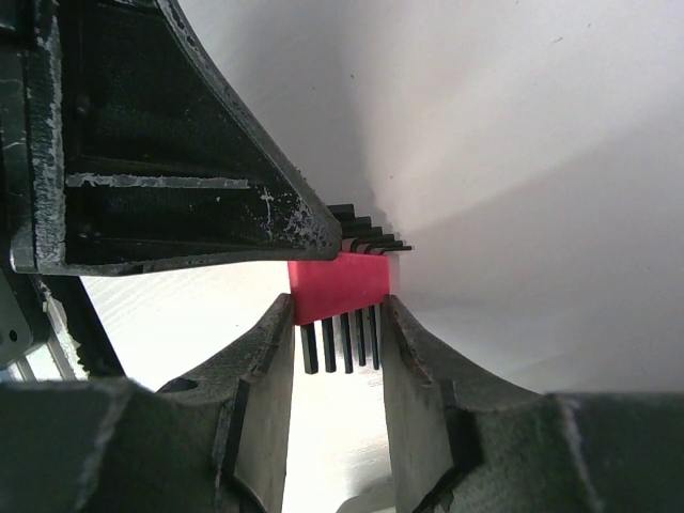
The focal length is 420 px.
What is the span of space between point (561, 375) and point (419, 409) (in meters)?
0.078

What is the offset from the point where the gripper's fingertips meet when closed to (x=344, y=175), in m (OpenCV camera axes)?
(0.002, -0.046, 0.000)

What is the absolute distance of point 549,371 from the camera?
0.135 meters

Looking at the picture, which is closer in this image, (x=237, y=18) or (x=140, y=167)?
(x=140, y=167)

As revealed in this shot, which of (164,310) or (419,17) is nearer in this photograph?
(419,17)

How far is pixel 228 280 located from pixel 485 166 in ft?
0.357

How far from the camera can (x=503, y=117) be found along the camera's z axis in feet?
0.425

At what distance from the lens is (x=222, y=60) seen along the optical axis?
0.160 meters

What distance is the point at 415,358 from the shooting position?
0.294 ft

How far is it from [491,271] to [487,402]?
0.267 ft

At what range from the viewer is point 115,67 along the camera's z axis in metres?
0.089

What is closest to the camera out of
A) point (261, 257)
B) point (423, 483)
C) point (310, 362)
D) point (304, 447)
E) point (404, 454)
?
point (423, 483)

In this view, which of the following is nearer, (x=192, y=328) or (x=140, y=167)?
(x=140, y=167)

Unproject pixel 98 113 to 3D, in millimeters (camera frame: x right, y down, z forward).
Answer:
(-55, -32, 91)

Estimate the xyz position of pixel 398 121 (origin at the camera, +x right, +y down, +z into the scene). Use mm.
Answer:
(18, -46, 141)

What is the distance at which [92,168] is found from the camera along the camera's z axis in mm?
93

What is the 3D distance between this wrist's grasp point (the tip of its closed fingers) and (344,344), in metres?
0.015

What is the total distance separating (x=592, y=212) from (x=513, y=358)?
0.053 metres

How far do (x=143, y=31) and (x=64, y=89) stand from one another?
21 millimetres

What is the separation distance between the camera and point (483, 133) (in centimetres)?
13.2

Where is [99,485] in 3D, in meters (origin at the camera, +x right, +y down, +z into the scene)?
(-0.019, 0.018, 0.032)

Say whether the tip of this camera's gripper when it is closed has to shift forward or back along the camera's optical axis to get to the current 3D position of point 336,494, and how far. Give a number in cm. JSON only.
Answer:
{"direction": "forward", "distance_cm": 2.1}

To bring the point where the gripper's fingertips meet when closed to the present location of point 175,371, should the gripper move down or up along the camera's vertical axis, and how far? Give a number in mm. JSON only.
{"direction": "down", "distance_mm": 36}

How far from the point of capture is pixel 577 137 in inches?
4.86

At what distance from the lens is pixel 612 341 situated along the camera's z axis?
128 millimetres

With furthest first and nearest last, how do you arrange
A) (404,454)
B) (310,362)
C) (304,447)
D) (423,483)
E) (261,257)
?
(304,447) > (310,362) > (261,257) > (404,454) > (423,483)

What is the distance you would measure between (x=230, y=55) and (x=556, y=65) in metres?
0.114
